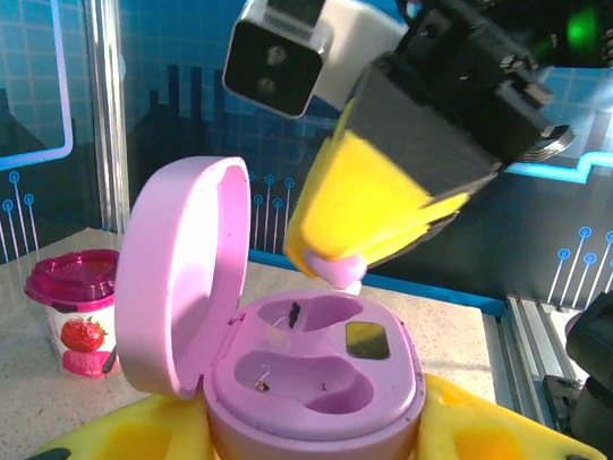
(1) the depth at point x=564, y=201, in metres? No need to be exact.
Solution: About 0.64 metres.
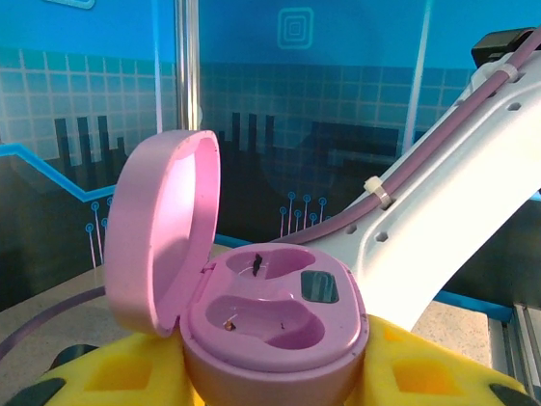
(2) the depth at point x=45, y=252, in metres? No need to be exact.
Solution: About 0.65 metres.
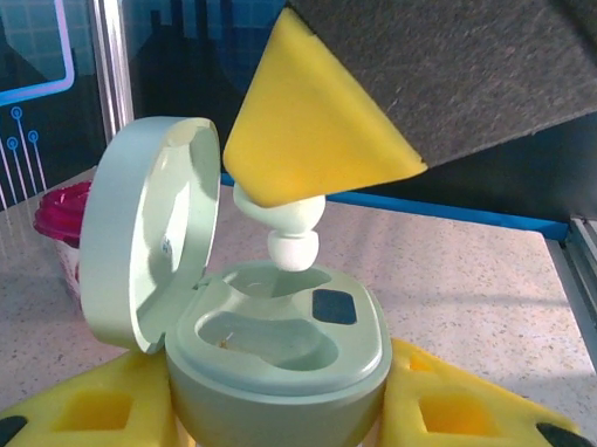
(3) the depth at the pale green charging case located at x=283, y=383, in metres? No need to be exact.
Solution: About 0.06 metres.
